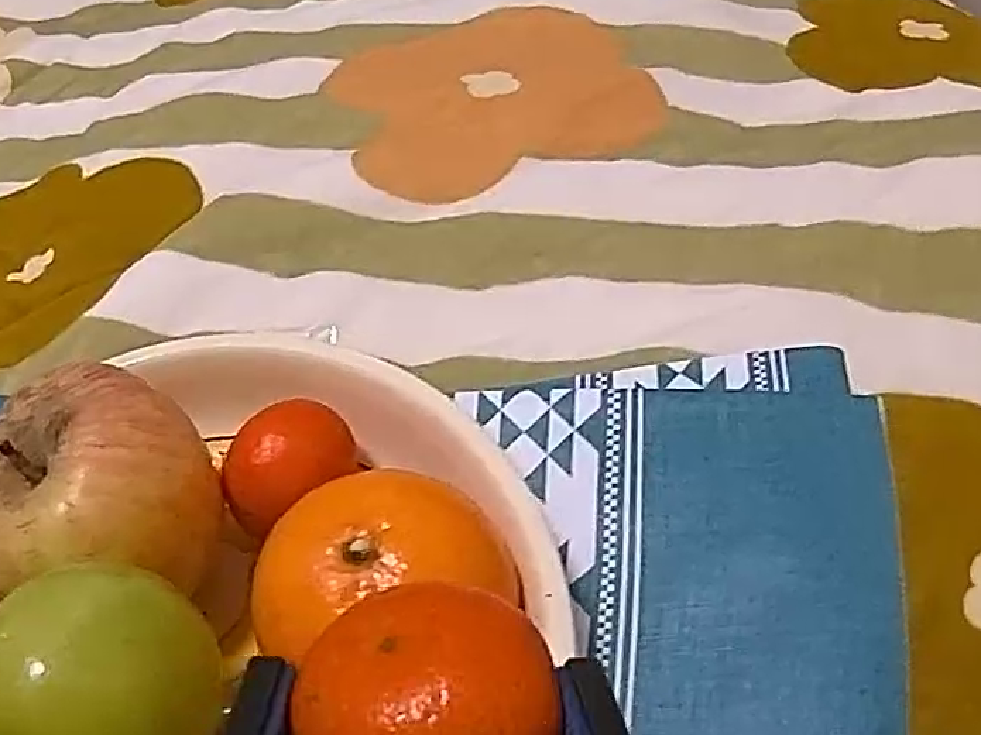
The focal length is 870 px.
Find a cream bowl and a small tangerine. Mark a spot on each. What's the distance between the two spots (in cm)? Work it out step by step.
Cream bowl: pixel (503, 480), depth ≈ 20.8 cm
Small tangerine: pixel (291, 466), depth ≈ 21.6 cm
Gap across the image ≈ 5.2 cm
Depth gap = 21.6 - 20.8 = 0.8 cm
Distance = √(gap across the image² + depth gap²) = √(5.2² + 0.8²) = 5.3 cm
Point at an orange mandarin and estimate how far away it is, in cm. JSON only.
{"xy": [425, 713], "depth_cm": 9.9}
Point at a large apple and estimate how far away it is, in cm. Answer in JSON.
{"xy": [93, 487], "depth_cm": 18.6}
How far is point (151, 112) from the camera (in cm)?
73.4
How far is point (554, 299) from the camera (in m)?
0.54
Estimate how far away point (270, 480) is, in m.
0.21
